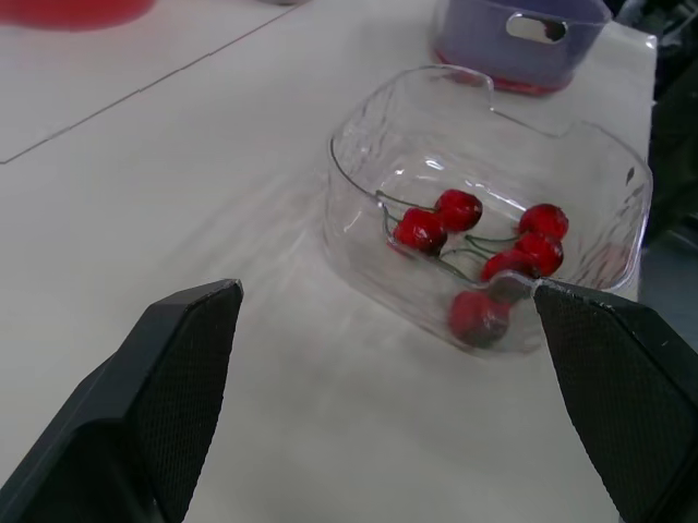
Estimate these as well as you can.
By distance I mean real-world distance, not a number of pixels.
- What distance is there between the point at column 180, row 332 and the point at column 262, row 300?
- 0.169 m
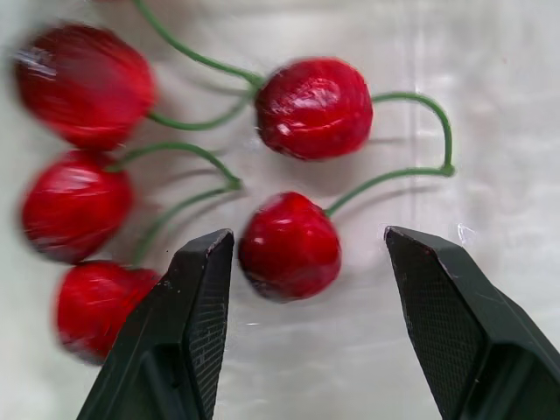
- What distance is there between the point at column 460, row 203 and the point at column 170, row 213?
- 0.094 m
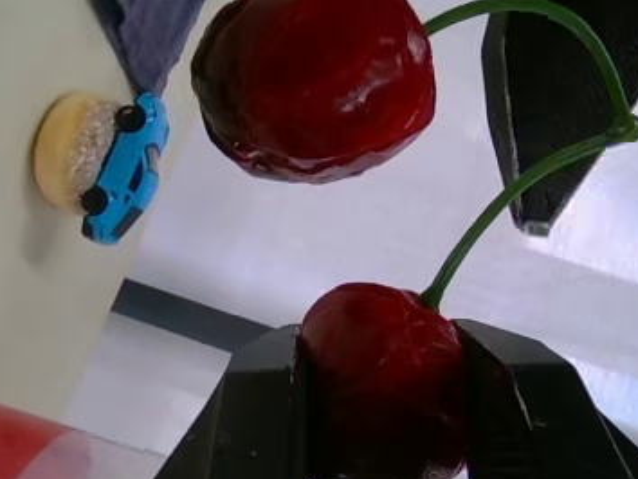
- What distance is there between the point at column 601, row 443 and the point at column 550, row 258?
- 0.773 m
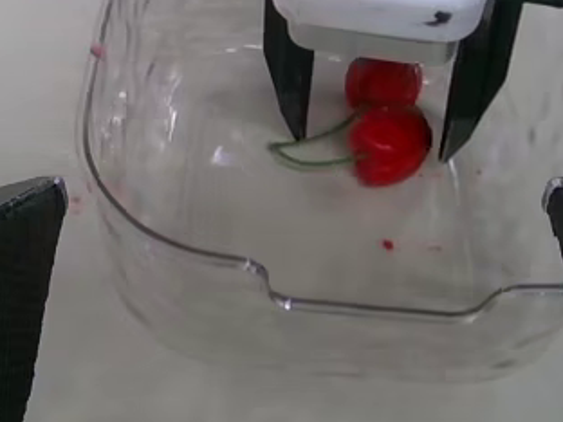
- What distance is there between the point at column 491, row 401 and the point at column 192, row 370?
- 0.094 m
